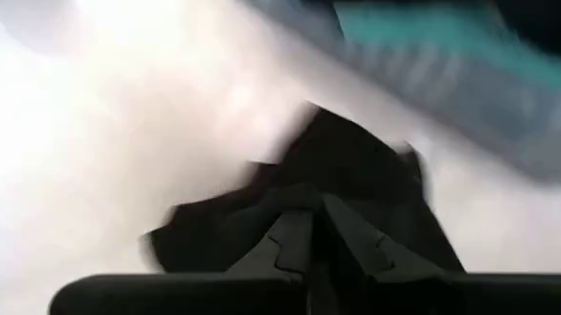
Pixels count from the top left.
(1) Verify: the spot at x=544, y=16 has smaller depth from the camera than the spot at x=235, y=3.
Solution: Yes
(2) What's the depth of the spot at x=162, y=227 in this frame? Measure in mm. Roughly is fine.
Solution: 192 mm
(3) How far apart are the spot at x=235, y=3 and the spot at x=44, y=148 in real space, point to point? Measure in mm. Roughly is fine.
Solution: 156 mm
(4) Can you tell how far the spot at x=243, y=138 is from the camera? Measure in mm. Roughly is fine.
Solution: 208 mm
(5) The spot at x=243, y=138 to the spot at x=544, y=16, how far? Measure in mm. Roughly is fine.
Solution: 185 mm
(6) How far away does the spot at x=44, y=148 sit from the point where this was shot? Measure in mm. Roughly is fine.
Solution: 192 mm
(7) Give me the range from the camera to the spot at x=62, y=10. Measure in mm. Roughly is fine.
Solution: 203 mm
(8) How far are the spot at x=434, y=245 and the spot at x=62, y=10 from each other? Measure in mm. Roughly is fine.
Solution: 289 mm
